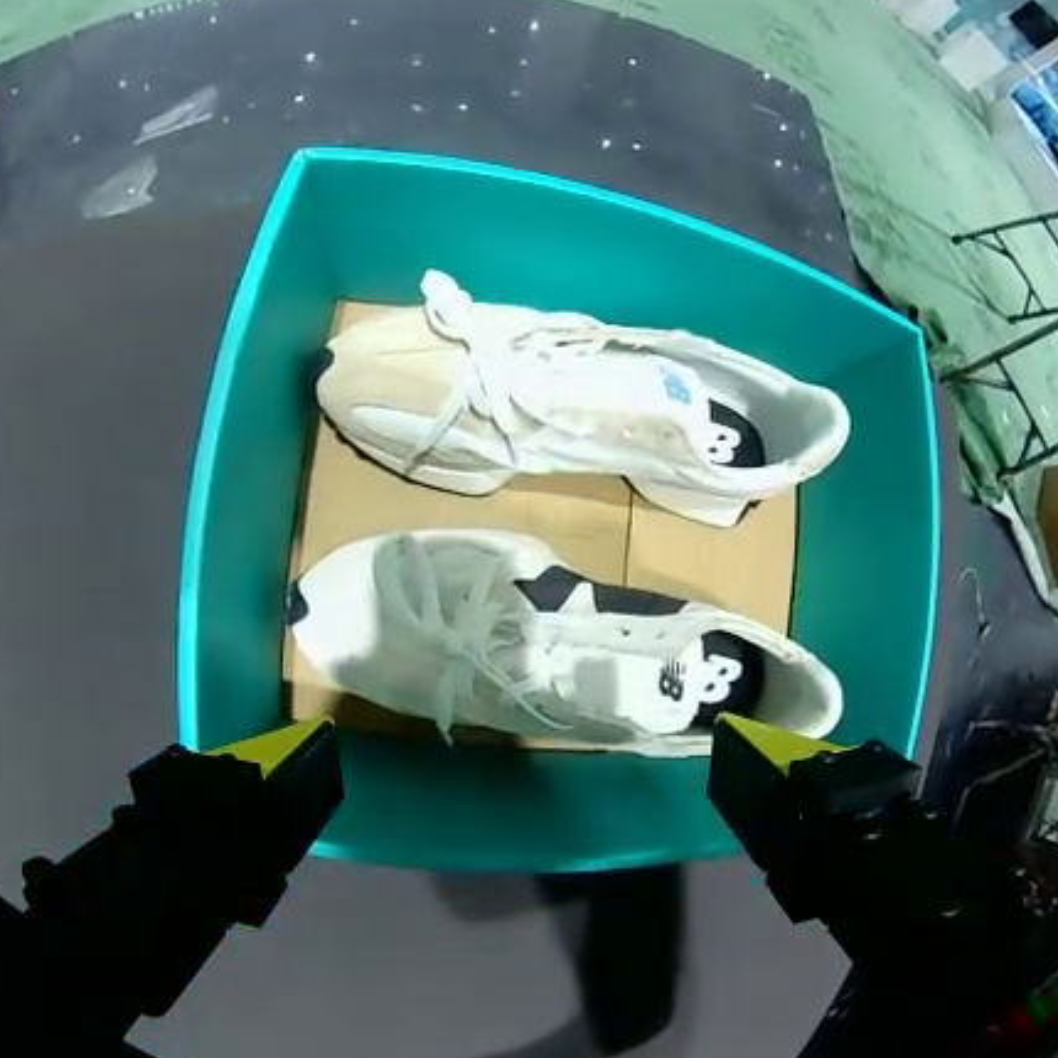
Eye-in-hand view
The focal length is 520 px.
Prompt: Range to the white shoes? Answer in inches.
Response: The camera is 8.9 in from the white shoes.

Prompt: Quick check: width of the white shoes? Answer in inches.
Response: I'd estimate 3.3 in.

